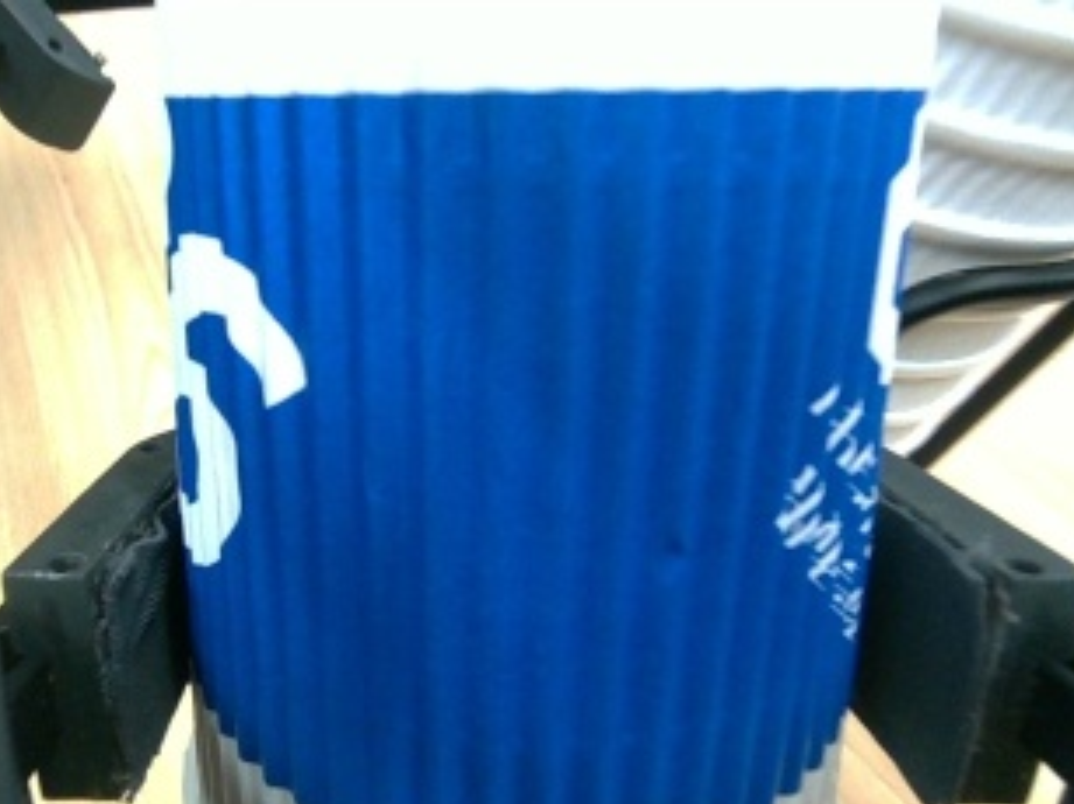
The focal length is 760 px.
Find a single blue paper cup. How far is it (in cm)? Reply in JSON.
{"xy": [533, 421], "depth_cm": 5.0}
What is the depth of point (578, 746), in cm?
5.6
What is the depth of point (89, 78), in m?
0.148
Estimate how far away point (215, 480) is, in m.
0.061
